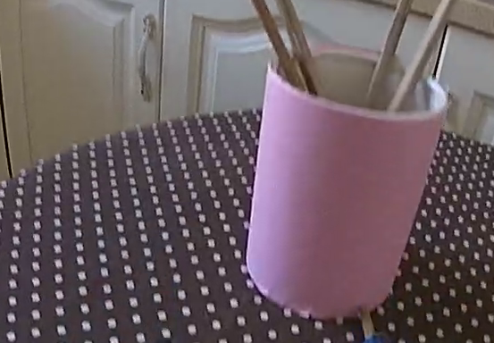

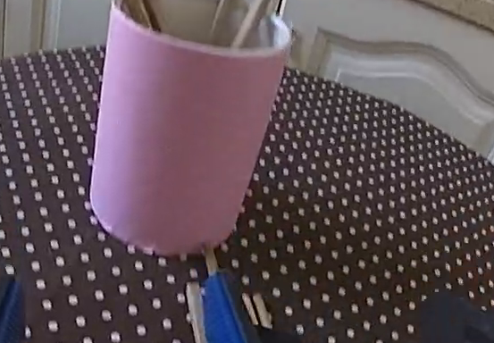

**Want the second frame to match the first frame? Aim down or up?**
Up

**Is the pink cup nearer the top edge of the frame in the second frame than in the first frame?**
Yes

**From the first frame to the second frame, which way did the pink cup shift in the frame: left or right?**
Left

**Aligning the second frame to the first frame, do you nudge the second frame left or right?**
Right

